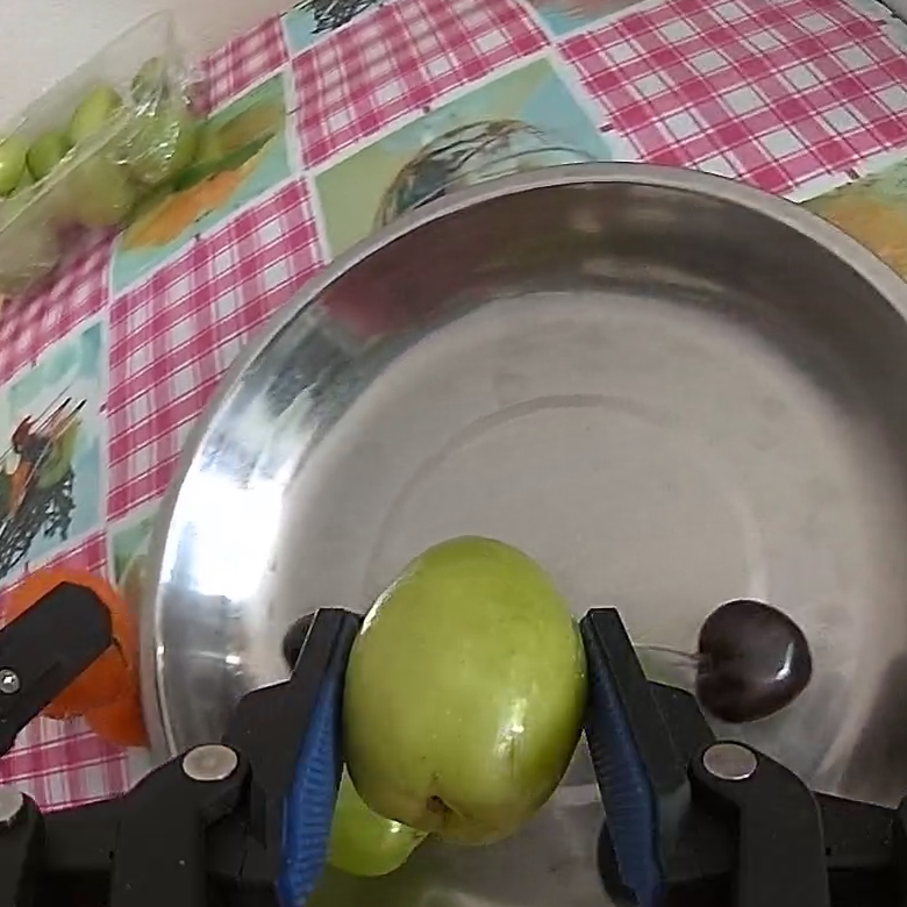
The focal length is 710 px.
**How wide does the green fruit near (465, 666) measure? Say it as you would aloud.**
three centimetres

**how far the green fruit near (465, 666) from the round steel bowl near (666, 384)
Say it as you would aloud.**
thirteen centimetres

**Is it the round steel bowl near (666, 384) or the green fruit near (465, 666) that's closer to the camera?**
the green fruit

